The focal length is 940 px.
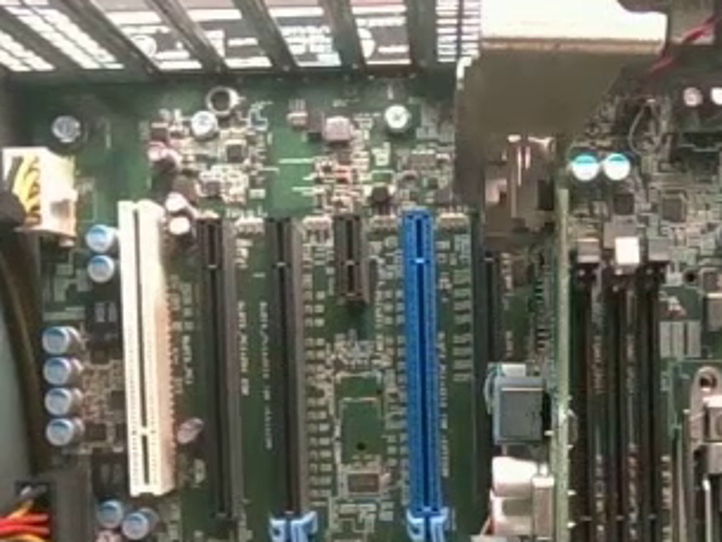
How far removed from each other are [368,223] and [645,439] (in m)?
0.107

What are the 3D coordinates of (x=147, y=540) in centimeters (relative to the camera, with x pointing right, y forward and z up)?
(-6.5, 28.7, -8.3)

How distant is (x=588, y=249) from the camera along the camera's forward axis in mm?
270

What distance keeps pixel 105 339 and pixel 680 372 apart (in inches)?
6.93

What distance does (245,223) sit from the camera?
29.3 centimetres

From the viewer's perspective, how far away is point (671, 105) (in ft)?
0.921

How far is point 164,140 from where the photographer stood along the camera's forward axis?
29.7 centimetres

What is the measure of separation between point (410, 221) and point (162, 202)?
0.076 m

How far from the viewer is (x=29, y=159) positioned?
0.904 feet

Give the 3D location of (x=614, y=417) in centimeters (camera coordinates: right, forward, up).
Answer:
(7.7, 27.4, -4.4)

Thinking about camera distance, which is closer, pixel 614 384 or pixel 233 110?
pixel 614 384

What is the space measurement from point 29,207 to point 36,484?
3.04 inches

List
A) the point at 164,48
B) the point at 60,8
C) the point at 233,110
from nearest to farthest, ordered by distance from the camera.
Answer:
the point at 60,8 → the point at 164,48 → the point at 233,110

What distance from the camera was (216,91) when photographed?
0.977 feet

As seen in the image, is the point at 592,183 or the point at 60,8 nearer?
the point at 60,8

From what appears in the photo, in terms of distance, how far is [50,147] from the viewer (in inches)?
11.82

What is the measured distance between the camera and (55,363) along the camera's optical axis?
289 millimetres

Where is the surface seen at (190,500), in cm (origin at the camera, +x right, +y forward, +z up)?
(-5.2, 28.7, -7.1)

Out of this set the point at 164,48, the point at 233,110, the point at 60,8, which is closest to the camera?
the point at 60,8

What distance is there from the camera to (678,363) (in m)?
0.276

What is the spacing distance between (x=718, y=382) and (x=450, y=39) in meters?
0.129

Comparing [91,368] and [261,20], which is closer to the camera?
[261,20]
